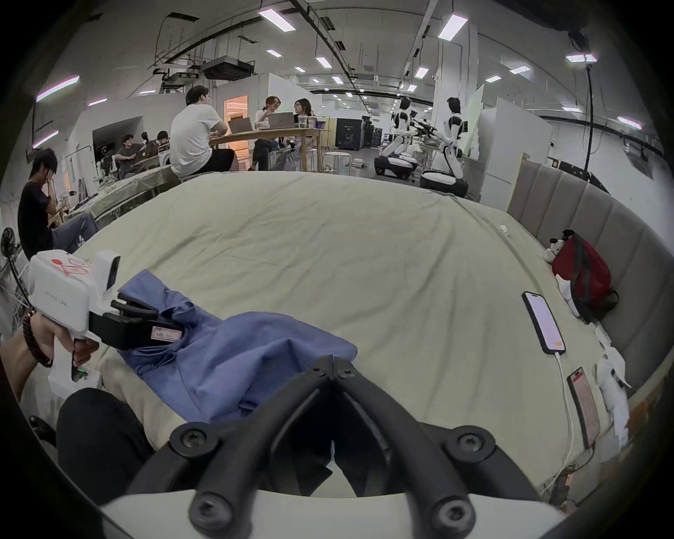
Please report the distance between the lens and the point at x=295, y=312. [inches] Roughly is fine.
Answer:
Around 10 in.
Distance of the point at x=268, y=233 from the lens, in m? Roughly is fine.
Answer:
Around 0.43 m.
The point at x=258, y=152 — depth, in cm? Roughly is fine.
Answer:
Around 230 cm.
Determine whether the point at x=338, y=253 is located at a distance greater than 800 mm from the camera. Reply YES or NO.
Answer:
NO.
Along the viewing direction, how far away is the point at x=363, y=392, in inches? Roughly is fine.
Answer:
Around 3 in.
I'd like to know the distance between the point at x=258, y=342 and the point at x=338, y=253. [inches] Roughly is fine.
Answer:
Around 10 in.
